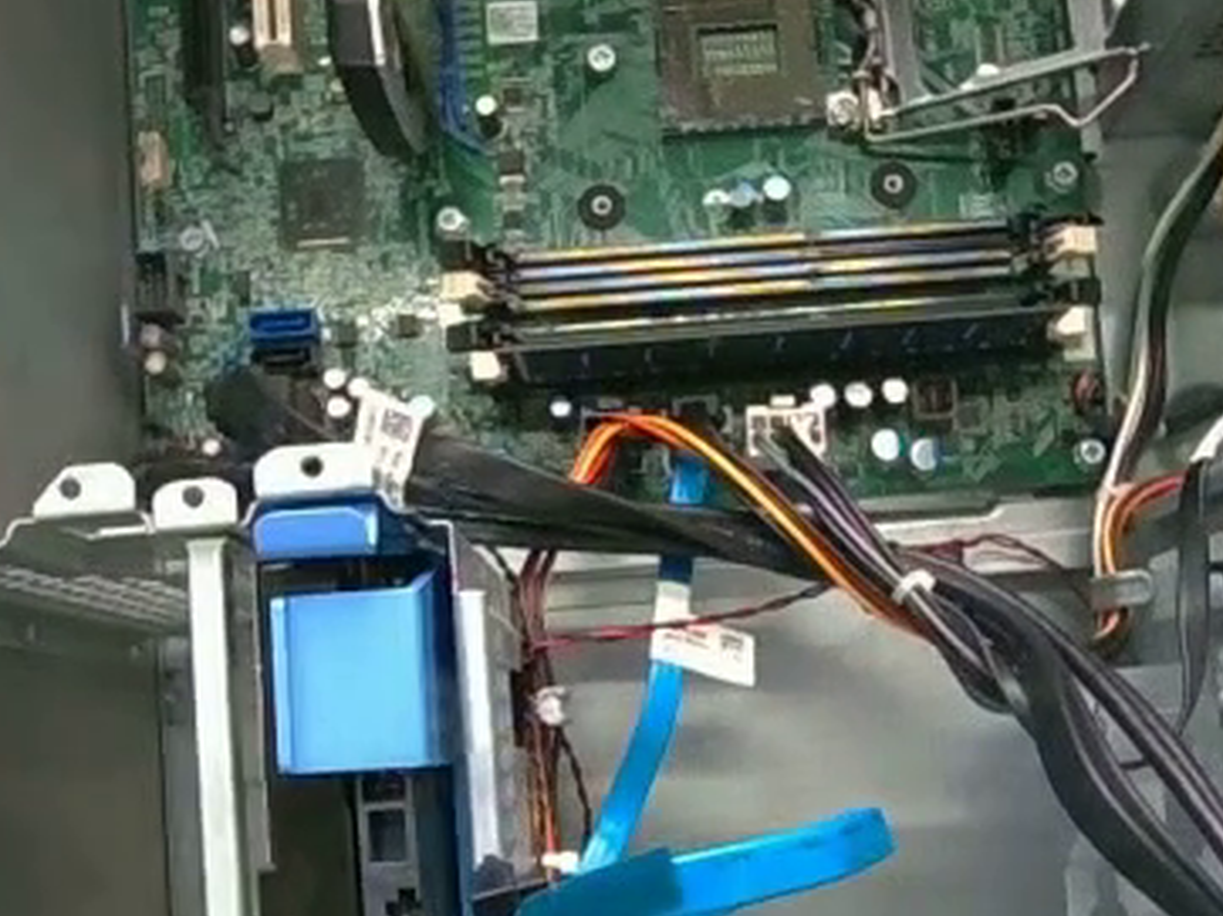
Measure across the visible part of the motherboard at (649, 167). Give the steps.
Actual size ~ 24.3 cm
Endpoints: (136, 167), (1089, 167)
Apparent size = 1089 - 136 = 953 px
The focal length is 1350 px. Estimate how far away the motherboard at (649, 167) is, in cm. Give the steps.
Distance from the camera = focal length * actual size / apparent size = 1350 * 24.3 / 953 = 34.4 cm
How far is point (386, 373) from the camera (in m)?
0.340
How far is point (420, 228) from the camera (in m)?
0.343
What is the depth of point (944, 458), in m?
0.338
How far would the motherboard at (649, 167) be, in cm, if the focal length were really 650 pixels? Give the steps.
Distance from the camera = focal length * actual size / apparent size = 650 * 24.3 / 953 = 16.6 cm
